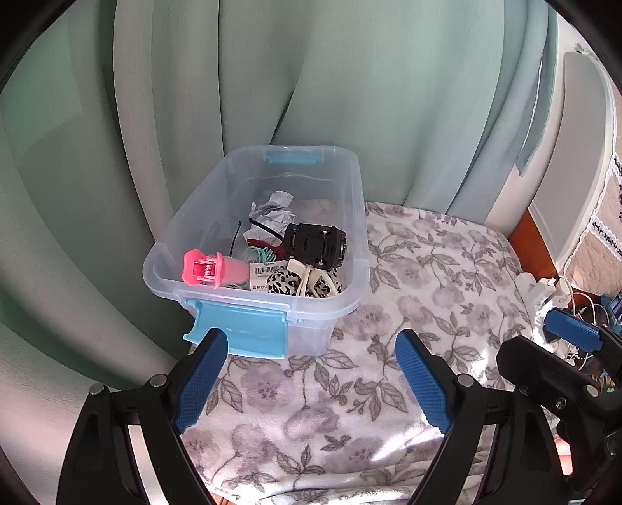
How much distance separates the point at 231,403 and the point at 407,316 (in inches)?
10.96

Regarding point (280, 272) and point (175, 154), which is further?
point (175, 154)

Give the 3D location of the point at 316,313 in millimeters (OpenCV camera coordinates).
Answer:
(5, 32, 161)

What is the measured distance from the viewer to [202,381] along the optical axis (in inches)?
3.08

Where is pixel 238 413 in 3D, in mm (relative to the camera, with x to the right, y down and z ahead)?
(-88, 181, 242)

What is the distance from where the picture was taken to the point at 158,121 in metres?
0.215

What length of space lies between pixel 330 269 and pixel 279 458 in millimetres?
226

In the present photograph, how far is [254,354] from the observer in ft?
0.553

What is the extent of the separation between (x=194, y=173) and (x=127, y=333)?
0.255 m

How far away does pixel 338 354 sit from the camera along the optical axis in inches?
11.79

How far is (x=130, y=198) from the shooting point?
0.255 meters

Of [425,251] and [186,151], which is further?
[425,251]

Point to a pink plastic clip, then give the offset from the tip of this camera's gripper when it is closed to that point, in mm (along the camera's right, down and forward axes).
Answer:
[204, 269], offset (-80, -32, 40)

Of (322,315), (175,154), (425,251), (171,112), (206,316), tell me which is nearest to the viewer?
(322,315)

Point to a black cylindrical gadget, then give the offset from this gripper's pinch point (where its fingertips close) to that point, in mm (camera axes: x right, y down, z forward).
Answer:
[315,244], offset (5, -52, 60)

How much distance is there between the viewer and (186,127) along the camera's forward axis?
260 mm

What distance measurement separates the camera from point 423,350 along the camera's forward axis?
88mm

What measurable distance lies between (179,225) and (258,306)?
147mm

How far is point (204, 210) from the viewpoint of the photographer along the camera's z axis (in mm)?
285
